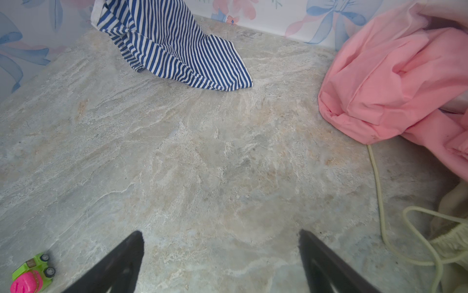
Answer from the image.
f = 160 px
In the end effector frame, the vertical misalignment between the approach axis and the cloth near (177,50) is 9.9 centimeters up.
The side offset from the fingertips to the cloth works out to 9.8 centimeters to the left.
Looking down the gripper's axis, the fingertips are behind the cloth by 36.3 centimeters.
